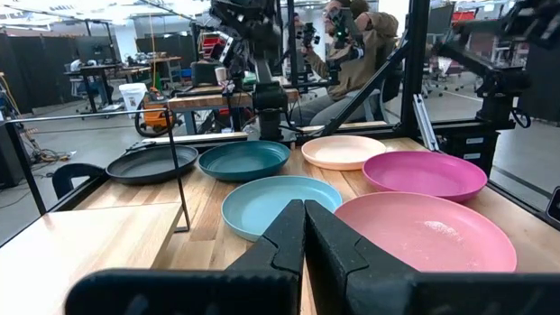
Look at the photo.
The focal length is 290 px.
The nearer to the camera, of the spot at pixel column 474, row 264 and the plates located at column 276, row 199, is the spot at pixel column 474, row 264.
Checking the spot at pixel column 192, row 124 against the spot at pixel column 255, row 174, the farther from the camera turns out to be the spot at pixel column 192, row 124.
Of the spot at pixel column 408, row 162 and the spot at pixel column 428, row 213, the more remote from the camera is the spot at pixel column 408, row 162.
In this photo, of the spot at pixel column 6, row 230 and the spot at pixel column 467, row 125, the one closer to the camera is the spot at pixel column 467, row 125.
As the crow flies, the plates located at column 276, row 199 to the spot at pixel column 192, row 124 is 1519 millimetres.
